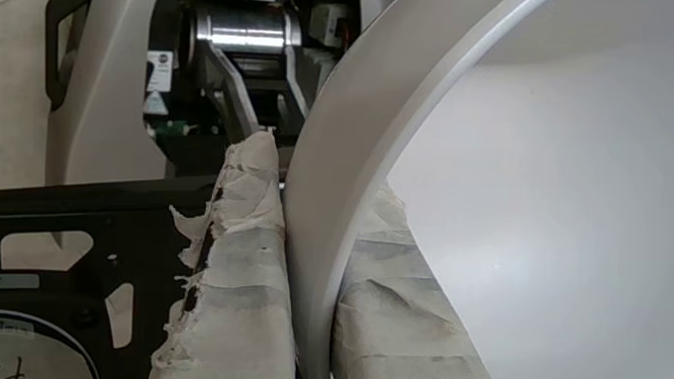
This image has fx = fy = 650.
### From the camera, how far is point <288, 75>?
93.9 centimeters

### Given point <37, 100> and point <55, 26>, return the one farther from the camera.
point <37, 100>

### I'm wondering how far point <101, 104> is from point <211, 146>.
24.3 centimeters

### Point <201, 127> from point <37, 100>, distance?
29.7 centimeters

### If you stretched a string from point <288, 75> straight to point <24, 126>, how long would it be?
49.8 centimeters

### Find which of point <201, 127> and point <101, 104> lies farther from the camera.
point <201, 127>

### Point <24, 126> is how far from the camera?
107.3 centimeters

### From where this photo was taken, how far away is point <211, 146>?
107.8 centimeters

